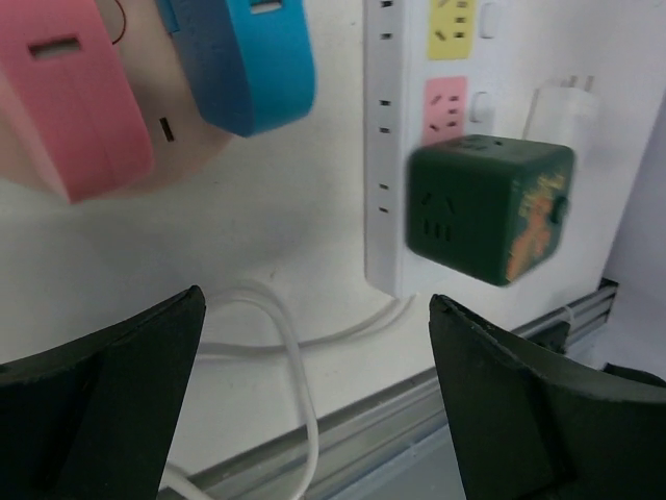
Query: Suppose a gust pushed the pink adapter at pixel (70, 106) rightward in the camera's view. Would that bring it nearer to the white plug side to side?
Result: yes
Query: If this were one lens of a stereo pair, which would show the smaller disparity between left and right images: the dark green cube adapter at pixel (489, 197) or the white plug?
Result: the white plug
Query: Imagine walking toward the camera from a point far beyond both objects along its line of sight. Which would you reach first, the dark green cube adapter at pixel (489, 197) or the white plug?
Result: the white plug
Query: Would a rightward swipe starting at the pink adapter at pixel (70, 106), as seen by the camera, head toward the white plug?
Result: yes
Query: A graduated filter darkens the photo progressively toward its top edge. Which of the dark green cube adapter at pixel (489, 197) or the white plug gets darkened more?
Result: the white plug
